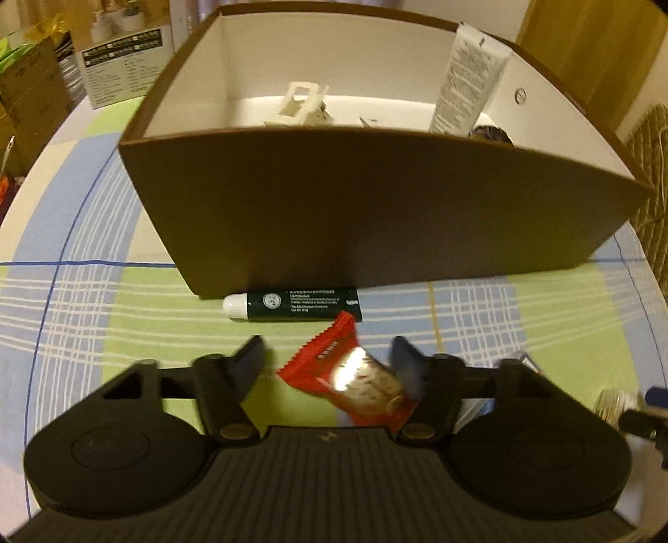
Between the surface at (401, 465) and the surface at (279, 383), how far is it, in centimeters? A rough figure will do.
13
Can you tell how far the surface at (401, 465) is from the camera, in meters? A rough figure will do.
0.05
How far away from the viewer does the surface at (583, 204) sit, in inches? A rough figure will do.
6
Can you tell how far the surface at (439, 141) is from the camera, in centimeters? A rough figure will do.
10
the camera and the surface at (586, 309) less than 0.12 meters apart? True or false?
False
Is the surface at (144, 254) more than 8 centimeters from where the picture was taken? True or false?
True
